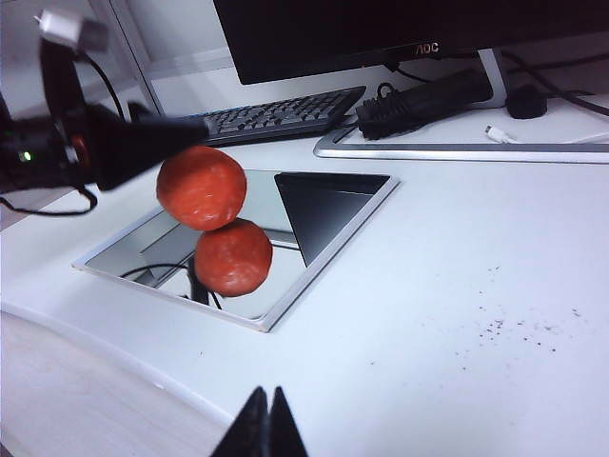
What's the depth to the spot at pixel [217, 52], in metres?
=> 0.823 m
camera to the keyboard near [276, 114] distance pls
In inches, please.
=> 24.4 in
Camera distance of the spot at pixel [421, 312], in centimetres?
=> 24.9 cm
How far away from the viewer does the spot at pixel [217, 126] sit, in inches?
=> 26.1 in
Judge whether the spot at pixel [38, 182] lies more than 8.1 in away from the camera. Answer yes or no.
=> Yes
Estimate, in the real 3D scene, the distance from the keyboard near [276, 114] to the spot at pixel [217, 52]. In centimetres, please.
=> 29.2 cm
